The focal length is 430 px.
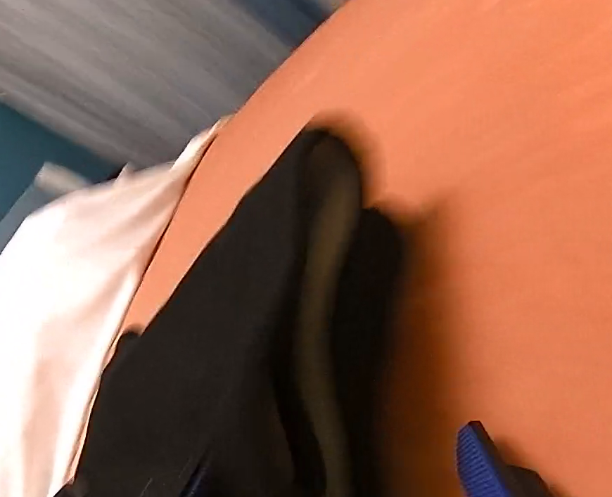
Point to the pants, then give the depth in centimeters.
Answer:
(270, 364), 12.2 centimeters

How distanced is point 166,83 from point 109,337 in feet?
5.104

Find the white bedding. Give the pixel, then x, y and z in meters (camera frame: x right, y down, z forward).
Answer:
(52, 295), at (-0.572, 0.083, 0.854)

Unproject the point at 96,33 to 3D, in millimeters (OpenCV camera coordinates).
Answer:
(-1054, -1117, 1812)

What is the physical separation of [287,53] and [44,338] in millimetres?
1499

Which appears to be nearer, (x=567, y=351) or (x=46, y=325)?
(x=567, y=351)

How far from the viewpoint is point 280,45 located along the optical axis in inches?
68.87

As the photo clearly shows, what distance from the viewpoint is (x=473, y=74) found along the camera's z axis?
0.784 feet

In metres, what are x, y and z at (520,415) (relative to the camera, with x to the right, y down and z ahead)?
(0.058, 0.044, 0.101)

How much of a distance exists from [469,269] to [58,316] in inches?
35.64

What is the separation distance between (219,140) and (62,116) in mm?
1652

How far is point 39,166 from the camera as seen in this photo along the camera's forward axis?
2.113 meters

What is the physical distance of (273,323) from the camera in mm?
128

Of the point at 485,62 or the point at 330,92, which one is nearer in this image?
the point at 485,62

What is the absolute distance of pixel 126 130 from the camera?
7.366ft

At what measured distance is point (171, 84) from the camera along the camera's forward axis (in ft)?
6.525

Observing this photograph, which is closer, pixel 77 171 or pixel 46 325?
pixel 46 325

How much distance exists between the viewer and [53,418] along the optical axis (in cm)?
69.8

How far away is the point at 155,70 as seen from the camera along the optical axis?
1942 mm
